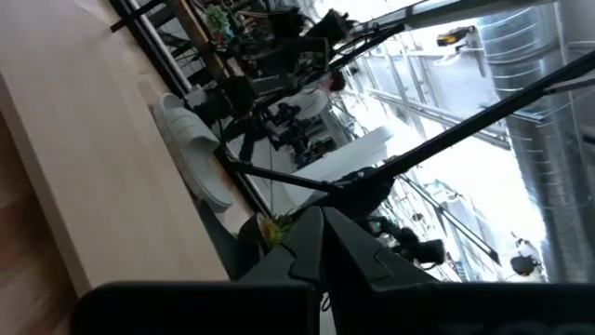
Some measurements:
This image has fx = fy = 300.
- point (x=374, y=107) camera depth: 16ft
- camera-to-point (x=473, y=73) distance: 12ft
- deeper object, point (x=480, y=165) vs point (x=563, y=110): Point (x=480, y=165)
- 3D dist point (x=81, y=60) to point (x=563, y=110): 10ft
- dist point (x=374, y=107) to point (x=473, y=73): 5ft
- distance camera to point (x=81, y=60): 1ft
- closer: point (x=569, y=247) or point (x=41, y=314): Point (x=41, y=314)
- est. distance point (x=41, y=314) to point (x=480, y=165): 14ft
